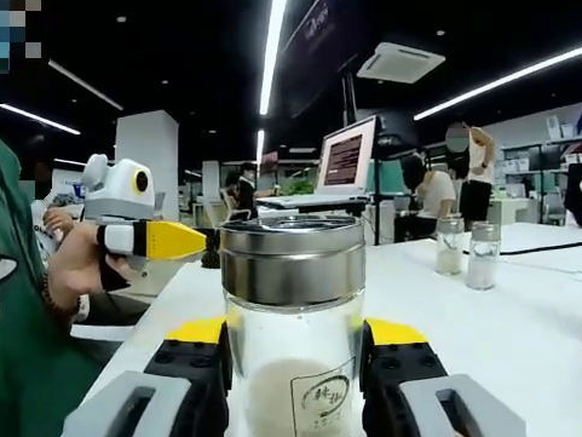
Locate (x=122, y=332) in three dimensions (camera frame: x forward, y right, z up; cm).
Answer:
(31.3, -26.7, -18.4)

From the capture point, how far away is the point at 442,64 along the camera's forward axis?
257.5 centimetres

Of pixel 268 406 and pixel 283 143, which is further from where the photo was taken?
pixel 283 143

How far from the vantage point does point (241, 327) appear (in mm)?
82

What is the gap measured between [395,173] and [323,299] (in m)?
1.85

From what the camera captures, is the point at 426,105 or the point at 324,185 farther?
the point at 426,105

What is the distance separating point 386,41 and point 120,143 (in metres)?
4.47

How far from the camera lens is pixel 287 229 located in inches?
2.99

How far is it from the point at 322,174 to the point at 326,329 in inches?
35.86

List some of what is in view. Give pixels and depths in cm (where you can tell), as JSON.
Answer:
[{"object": "white counter", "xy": [541, 327]}, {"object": "brushed metal lid", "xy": [292, 258], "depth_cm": 7.2}, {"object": "seasoning bottle", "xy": [293, 339], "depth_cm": 7.5}, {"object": "small printed label", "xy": [323, 402], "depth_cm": 7.8}]

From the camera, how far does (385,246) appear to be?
58.9 cm

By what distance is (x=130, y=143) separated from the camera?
375.2 centimetres

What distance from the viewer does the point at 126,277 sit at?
0.21m

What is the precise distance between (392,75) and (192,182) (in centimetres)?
412.4

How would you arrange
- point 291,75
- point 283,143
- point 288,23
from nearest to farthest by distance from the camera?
point 291,75 → point 288,23 → point 283,143

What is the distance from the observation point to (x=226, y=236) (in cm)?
8.2

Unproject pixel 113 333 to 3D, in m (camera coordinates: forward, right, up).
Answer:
(0.304, -0.283, -0.187)

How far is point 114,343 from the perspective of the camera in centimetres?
28.1
